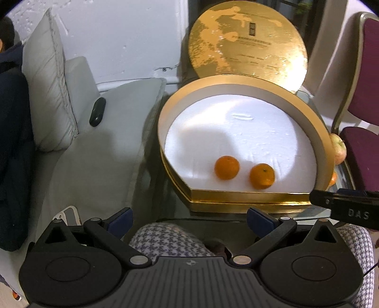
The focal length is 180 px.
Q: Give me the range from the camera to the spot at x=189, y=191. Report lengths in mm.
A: 250mm.
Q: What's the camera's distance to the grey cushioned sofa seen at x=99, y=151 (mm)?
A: Depth: 369mm.
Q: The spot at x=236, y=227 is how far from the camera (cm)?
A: Estimated at 68cm.
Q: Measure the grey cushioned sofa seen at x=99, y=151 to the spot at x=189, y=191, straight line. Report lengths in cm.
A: Approximately 25cm.
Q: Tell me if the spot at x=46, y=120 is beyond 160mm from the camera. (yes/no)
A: Yes.
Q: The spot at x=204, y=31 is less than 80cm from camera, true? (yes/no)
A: Yes.
